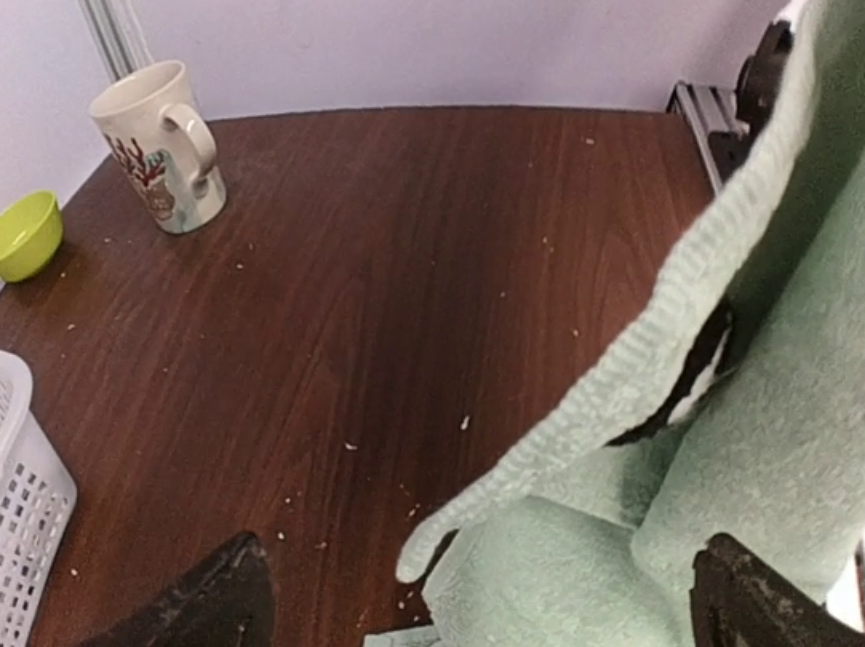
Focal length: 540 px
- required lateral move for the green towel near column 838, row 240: Right.
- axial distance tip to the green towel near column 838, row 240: 3.0 centimeters.
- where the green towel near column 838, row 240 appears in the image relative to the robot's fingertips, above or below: Above.
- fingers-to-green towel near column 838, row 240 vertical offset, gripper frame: 5.7 centimeters up.
